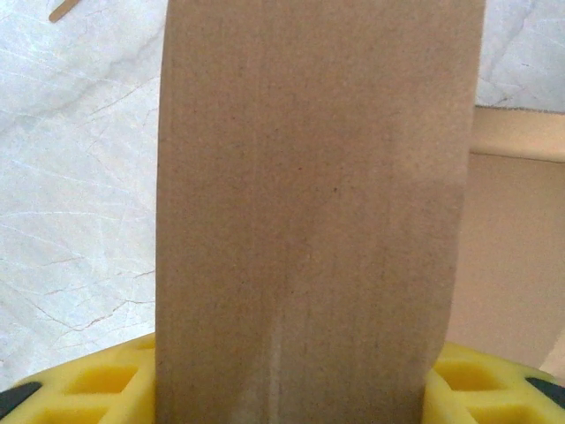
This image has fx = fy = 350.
Compute the norm of the vector from pixel x=485, y=35 to pixel x=55, y=47. Give it in centimetres. Answer in JSON.
Answer: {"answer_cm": 24.9}
In terms of distance from the camera, does pixel x=55, y=47 exceed pixel x=204, y=358? Answer in JSON.
Answer: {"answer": true}
How far into the scene is pixel x=131, y=356, counting from the camera? Give it in centimetres. Answer in JSON.
Answer: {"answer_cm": 7.3}
Is the separation between pixel x=130, y=103 and the camera under 50 centimeters? Answer in JSON.
Answer: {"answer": true}
